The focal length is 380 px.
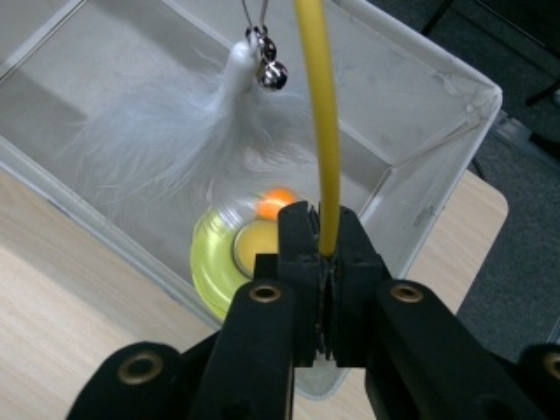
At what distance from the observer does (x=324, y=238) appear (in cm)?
8.6

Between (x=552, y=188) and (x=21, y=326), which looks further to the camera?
(x=552, y=188)

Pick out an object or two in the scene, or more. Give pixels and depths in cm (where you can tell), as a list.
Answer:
- small bell (272, 74)
- white feather (172, 123)
- thin yellow wand (322, 123)
- bin (398, 112): 40.2 cm

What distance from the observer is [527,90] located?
1302 millimetres

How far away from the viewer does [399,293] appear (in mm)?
74

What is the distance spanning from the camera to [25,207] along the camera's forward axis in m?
0.431

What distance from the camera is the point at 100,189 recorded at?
1.432ft

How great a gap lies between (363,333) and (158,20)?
1.709ft

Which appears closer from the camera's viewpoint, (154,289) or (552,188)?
(154,289)

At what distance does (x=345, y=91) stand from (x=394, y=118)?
0.211 feet

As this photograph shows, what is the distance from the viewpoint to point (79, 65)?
46.5cm

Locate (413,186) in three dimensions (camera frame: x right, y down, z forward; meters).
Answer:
(0.129, -0.023, 0.367)

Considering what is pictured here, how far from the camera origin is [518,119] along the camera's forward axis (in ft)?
4.184

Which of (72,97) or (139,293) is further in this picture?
(72,97)

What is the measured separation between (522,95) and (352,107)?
1.160 meters

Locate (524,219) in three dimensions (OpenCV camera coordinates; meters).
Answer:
(0.770, 0.030, 1.194)

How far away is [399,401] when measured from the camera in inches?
2.57

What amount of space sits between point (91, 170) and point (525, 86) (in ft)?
4.674
